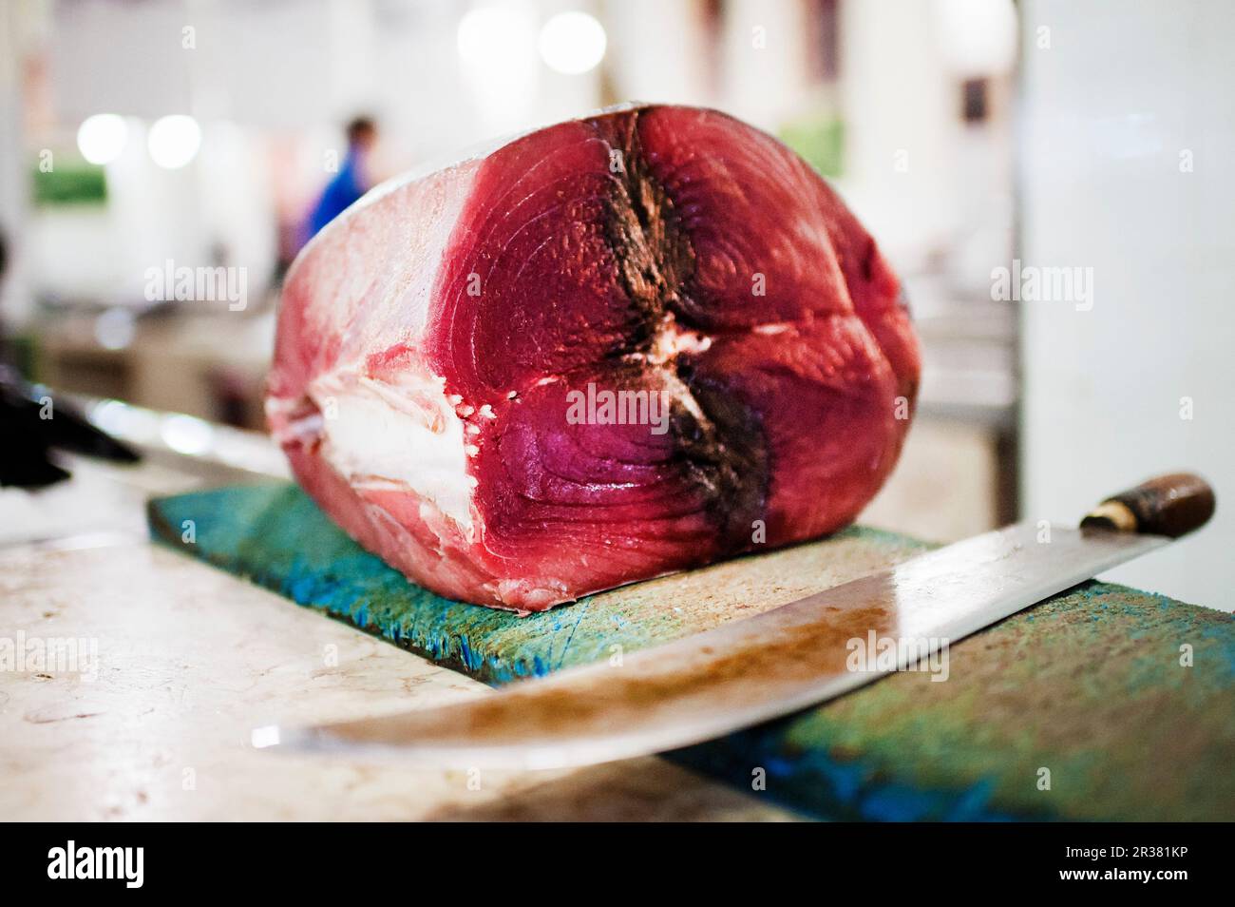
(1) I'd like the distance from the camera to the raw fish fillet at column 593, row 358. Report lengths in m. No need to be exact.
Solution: about 0.82m
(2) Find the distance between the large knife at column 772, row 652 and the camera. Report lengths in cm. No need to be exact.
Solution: about 70cm
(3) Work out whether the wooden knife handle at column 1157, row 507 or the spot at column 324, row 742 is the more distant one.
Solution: the wooden knife handle at column 1157, row 507
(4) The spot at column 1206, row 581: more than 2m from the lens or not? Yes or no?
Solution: no
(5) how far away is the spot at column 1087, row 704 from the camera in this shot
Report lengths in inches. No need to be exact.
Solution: about 27in
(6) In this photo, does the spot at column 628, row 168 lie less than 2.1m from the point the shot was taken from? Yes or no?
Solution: yes
